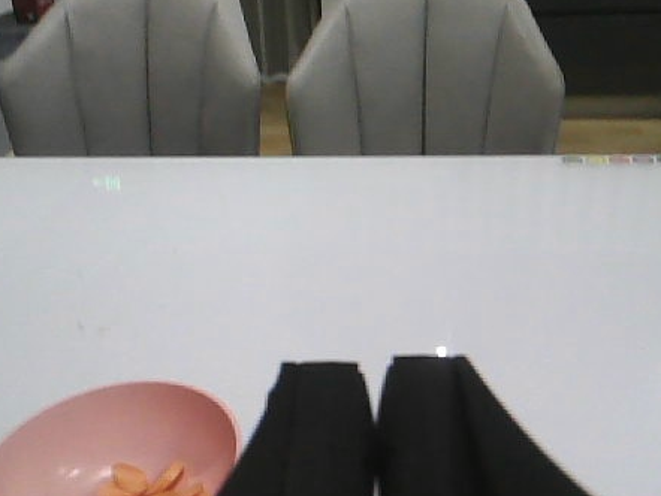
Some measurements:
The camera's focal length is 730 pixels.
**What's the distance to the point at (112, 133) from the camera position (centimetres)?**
Roughly 143.2 centimetres from the viewpoint.

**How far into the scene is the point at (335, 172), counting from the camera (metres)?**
0.888 metres.

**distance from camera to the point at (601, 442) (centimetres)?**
Roughly 46.4 centimetres from the viewpoint.

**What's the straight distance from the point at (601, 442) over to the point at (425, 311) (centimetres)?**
~18.3 centimetres

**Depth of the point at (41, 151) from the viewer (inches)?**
I'd estimate 54.2 inches.

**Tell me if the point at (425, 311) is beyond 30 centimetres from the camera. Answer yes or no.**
yes

